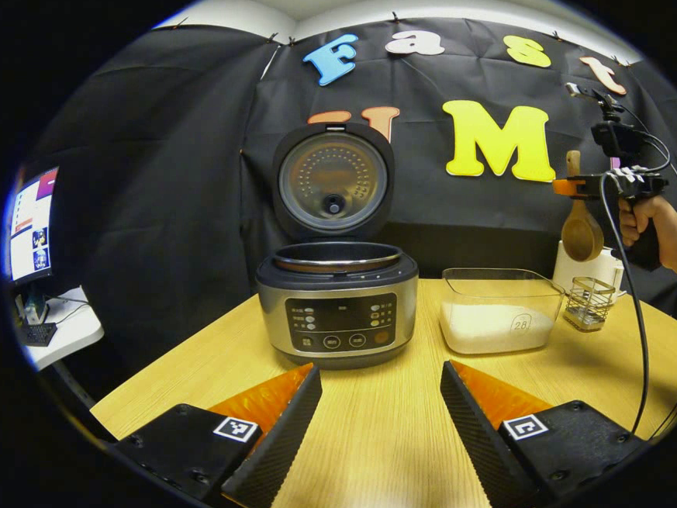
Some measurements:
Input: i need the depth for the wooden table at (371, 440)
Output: I'd say 15.7 centimeters.
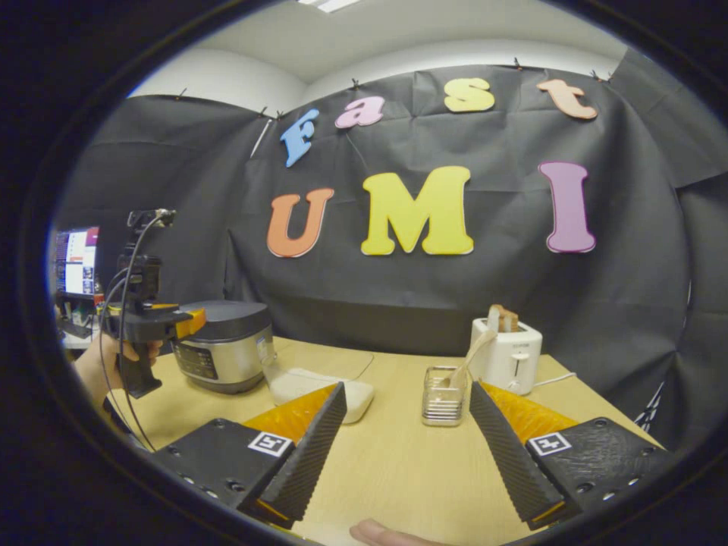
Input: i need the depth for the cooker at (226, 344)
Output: I'd say 44.0 centimeters.
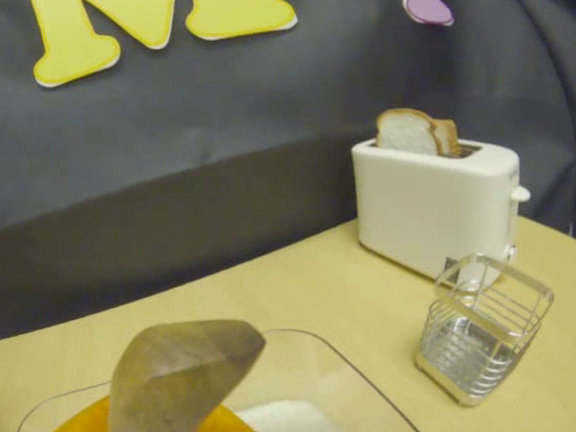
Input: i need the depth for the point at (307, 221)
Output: I'd say 54.4 centimeters.
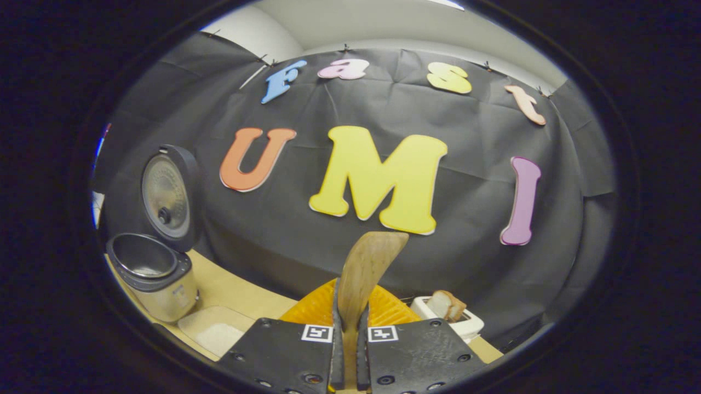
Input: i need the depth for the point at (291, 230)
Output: I'd say 50.5 centimeters.
